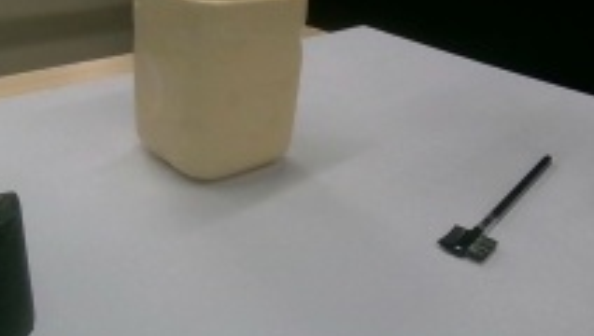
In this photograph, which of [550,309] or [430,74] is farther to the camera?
[430,74]

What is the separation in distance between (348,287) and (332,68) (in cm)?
33.1

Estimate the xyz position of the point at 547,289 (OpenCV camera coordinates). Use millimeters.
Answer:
(124, 61, 309)

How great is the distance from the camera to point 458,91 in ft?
1.87

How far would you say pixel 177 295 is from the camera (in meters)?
0.27

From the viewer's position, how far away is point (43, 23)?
1.61 m

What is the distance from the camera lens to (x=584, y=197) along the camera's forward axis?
405 millimetres

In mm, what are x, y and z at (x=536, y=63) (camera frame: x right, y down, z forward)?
(393, -173, 1029)

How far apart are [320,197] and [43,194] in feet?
0.53

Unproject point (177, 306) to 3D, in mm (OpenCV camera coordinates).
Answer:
(-53, 61, 266)

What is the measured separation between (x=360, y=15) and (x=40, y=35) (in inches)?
34.45

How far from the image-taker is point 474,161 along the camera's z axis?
43.7 cm

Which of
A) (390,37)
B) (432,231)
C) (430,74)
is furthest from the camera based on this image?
(390,37)

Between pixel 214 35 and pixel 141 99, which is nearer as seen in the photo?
pixel 214 35

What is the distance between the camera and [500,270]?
1.052 feet

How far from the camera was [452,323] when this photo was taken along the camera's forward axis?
10.97 inches

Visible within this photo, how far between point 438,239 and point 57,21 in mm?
1560

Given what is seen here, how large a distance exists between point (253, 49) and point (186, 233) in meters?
0.11

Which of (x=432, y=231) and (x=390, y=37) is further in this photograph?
(x=390, y=37)

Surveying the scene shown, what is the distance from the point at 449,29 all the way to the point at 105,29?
1057 millimetres

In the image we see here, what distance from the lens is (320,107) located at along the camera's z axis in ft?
1.63

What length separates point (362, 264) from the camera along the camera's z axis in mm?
310

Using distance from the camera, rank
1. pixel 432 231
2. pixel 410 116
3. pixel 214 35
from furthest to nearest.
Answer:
pixel 410 116 > pixel 432 231 > pixel 214 35
